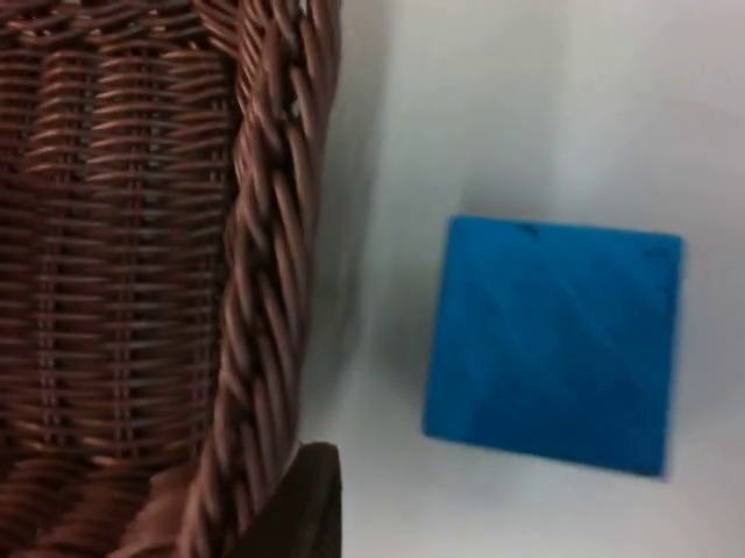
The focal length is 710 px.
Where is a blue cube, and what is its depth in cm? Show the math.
Location: (552, 363)
Edges: (436, 333), (672, 356)
Apparent span = √((672 − 436)² + (356 − 333)²) = 237 px
True span ≈ 4.7 cm
Distance from the camera = focal length × true span ÷ apparent span = 710 × 4.7 ÷ 237 = 14.1 cm
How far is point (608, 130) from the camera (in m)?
0.201
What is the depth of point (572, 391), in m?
0.143
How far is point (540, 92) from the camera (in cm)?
20.7
